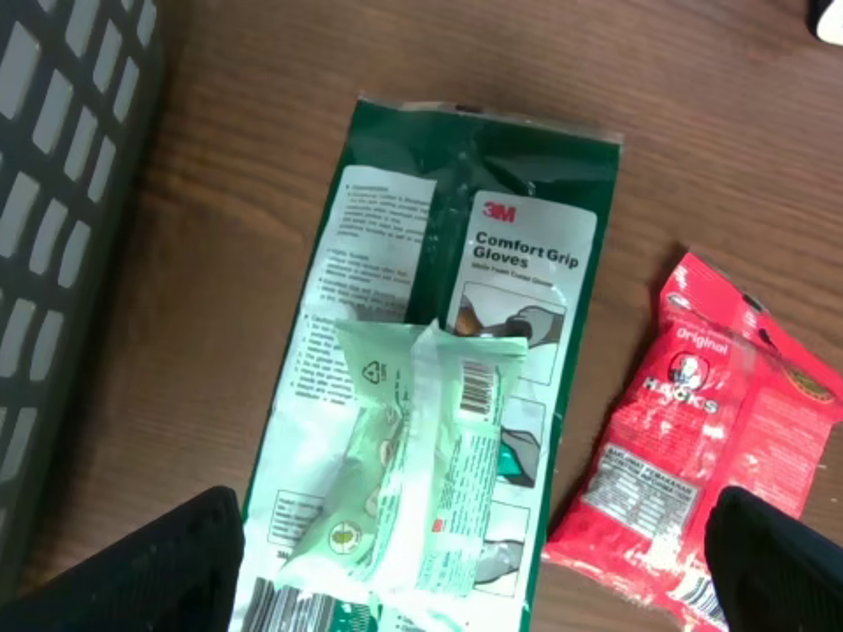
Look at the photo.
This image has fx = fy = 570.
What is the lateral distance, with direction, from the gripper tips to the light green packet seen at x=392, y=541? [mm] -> Left 29 millimeters.
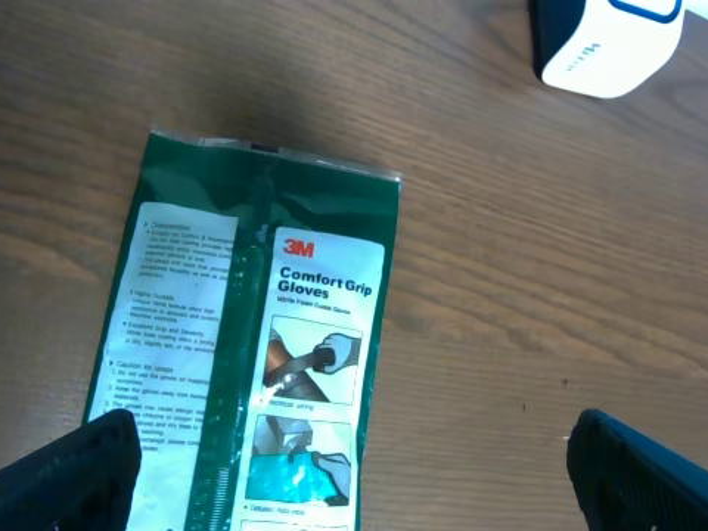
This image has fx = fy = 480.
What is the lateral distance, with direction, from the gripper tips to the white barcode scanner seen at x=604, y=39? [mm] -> Right 177 millimeters.
